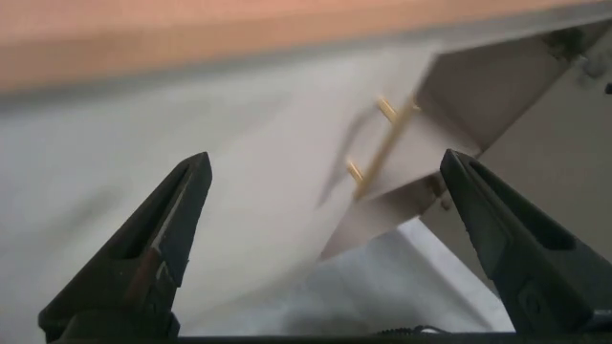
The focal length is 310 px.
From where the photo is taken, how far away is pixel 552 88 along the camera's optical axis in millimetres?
501

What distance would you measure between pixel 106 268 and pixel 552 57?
25.49 inches

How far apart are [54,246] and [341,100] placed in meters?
0.197

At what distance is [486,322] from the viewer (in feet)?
2.816

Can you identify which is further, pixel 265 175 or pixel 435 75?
pixel 435 75

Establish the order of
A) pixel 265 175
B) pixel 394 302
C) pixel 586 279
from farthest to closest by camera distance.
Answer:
1. pixel 394 302
2. pixel 265 175
3. pixel 586 279

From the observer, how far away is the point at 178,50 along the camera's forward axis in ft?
0.329

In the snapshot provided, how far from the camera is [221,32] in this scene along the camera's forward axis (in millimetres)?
104

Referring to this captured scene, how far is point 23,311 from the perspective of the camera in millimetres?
203

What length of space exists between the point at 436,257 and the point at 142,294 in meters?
0.977

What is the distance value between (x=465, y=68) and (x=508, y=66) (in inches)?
3.34

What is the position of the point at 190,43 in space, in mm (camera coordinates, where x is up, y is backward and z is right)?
(43, -101, -37)

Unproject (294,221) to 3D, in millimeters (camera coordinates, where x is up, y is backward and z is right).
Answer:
(-55, -377, -13)

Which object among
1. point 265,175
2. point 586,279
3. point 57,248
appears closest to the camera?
point 586,279

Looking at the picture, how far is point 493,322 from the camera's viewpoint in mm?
863

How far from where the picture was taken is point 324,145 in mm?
267

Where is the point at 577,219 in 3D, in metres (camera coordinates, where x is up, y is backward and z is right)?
(-0.078, -0.548, 0.486)

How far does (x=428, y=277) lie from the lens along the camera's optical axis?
2.912 feet

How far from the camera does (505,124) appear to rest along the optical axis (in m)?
0.592

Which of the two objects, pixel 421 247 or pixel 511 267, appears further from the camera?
pixel 421 247

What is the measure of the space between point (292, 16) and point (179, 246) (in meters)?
0.088

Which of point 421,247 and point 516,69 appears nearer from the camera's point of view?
point 516,69

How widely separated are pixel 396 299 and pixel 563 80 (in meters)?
0.619
